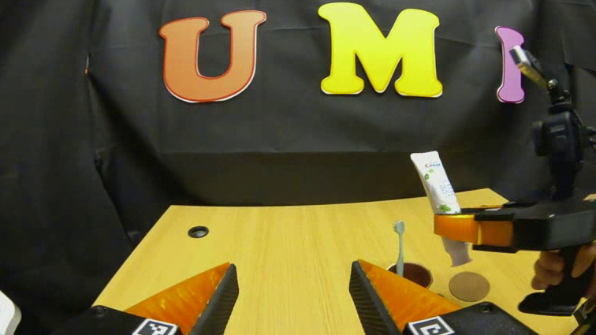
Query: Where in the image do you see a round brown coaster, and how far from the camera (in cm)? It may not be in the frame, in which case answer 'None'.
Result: x=469, y=286, 33.2 cm
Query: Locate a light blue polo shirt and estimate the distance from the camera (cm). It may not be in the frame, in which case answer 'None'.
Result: None
